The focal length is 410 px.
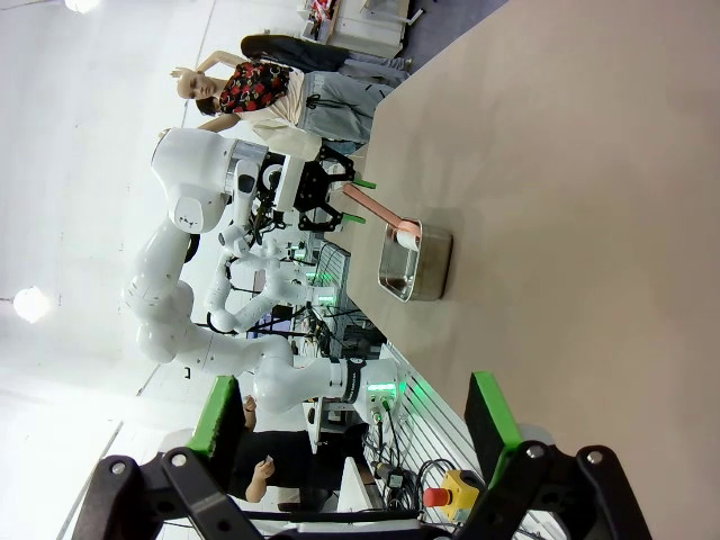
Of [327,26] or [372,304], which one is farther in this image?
[327,26]

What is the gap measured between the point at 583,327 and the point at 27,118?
5.583 m

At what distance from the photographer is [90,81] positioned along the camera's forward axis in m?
3.602

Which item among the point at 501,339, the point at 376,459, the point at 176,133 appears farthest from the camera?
the point at 376,459

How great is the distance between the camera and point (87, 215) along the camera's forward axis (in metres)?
3.918

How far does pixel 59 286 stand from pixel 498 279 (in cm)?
514.3

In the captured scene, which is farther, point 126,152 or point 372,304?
point 126,152

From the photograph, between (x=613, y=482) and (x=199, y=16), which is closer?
(x=613, y=482)

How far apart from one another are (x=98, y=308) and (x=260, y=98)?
3.789 m

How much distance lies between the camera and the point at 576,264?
34.5 cm

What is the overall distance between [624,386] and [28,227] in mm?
5466

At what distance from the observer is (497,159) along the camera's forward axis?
0.501 m

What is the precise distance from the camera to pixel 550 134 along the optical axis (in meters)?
0.395

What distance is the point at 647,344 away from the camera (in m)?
0.254

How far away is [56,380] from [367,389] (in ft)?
15.167

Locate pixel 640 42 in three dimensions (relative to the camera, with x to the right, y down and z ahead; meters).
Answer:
(0.249, -0.209, 0.258)

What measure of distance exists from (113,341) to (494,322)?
4.954 meters

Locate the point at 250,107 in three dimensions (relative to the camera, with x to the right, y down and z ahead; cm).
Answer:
(-50.9, -77.6, 172.2)

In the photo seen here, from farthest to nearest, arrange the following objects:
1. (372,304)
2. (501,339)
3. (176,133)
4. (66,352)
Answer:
1. (66,352)
2. (372,304)
3. (176,133)
4. (501,339)

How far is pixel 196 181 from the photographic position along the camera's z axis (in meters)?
0.576

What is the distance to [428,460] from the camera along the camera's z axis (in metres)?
0.867

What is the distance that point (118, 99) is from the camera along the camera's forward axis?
3.756 metres

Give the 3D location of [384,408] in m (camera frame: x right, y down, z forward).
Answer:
(0.062, 0.359, 1.071)
